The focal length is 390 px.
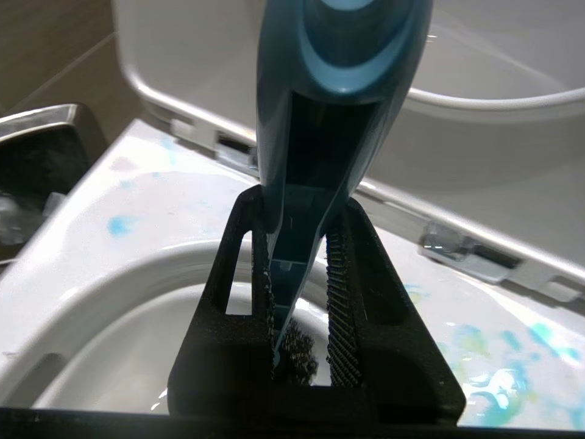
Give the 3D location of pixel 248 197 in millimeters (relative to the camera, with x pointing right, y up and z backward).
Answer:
(-13, 6, -111)

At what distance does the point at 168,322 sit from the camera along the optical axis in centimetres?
33.7

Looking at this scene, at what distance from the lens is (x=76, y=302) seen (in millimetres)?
255

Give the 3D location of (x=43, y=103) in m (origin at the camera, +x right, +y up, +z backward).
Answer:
(-0.377, 0.176, -0.558)

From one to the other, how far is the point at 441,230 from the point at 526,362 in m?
0.10

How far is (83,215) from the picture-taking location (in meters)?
0.28

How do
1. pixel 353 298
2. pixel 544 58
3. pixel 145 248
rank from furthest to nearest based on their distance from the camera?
pixel 145 248 > pixel 544 58 > pixel 353 298

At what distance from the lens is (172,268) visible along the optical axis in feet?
0.97

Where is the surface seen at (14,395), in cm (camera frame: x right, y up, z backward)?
(-18.7, -11.9, -24.5)

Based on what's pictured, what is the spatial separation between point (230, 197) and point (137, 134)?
0.10 meters

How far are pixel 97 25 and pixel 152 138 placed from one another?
15.77 inches

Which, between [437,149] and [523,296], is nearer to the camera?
[437,149]

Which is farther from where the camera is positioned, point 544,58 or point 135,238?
point 135,238

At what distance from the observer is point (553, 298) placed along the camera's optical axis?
0.29 meters

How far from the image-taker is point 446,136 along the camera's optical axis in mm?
227

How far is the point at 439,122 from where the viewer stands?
0.22m

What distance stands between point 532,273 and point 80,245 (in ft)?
1.02

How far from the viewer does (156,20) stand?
255 mm

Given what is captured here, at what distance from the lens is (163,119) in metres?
0.31

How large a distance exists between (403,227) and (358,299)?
0.22 m

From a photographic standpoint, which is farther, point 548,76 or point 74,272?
point 74,272

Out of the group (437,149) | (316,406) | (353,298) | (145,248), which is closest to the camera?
(316,406)

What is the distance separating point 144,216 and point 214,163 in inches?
2.82
